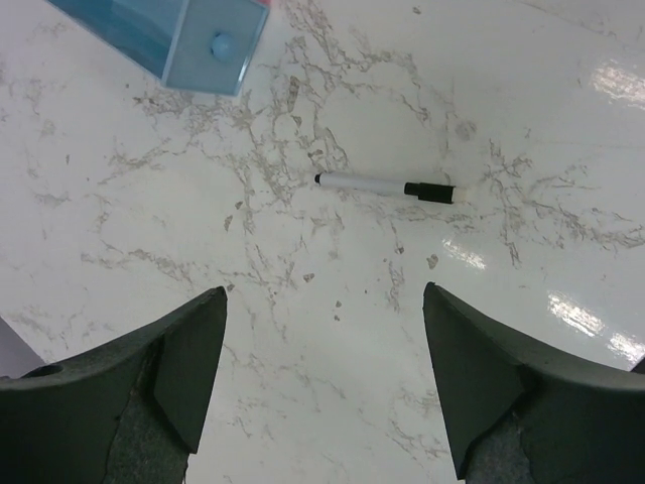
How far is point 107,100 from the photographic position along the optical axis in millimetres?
396

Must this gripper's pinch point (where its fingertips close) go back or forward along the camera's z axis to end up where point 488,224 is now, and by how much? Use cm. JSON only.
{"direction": "forward", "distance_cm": 11.8}

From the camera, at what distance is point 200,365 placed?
0.12 m

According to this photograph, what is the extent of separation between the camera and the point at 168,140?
1.219 ft

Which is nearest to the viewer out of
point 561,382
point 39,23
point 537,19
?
point 561,382

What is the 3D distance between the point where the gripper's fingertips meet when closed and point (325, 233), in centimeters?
17.3

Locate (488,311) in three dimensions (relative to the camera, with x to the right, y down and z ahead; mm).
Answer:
(113, 48, 278)

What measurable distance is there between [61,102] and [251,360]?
0.35 meters

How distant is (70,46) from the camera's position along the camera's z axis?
40.5 centimetres

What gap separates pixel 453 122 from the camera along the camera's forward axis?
26.4cm

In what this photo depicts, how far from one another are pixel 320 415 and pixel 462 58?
308 mm

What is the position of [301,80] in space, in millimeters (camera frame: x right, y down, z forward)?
(-21, -126, 304)

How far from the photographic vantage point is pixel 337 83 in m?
0.29

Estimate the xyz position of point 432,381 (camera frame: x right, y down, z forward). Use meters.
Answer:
(0.081, 0.107, 0.305)

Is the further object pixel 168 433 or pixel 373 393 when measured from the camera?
pixel 373 393

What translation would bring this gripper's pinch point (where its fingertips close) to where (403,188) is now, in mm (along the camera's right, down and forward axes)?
(55, -58, 132)

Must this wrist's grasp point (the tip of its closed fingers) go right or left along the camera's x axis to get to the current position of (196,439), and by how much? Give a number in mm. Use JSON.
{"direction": "left", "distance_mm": 37}

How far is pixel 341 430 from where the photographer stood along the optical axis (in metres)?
0.35

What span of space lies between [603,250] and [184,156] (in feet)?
1.11

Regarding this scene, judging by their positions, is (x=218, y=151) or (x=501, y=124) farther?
(x=218, y=151)

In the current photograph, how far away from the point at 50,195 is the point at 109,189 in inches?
4.12

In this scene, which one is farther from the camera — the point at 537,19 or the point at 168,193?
the point at 168,193

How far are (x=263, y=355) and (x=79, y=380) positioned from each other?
0.32 m

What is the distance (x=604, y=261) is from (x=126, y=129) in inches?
16.56

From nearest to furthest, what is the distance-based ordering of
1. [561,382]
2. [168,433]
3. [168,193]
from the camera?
[561,382] → [168,433] → [168,193]

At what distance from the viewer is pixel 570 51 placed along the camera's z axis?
0.755 ft

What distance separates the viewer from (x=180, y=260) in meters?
0.39
